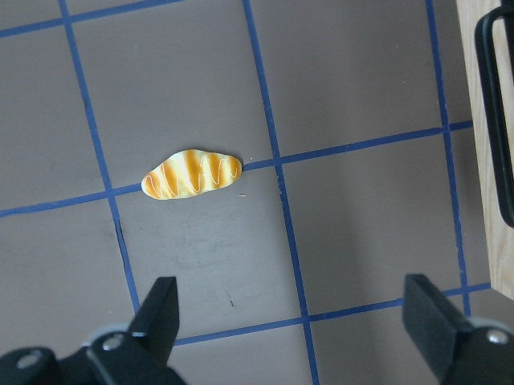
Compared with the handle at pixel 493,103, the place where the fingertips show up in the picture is lower.
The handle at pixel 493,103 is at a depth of 30.3 centimeters.
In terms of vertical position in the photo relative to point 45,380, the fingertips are further up.
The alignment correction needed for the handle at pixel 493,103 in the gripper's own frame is 17.1 centimeters to the right and 7.8 centimeters up.
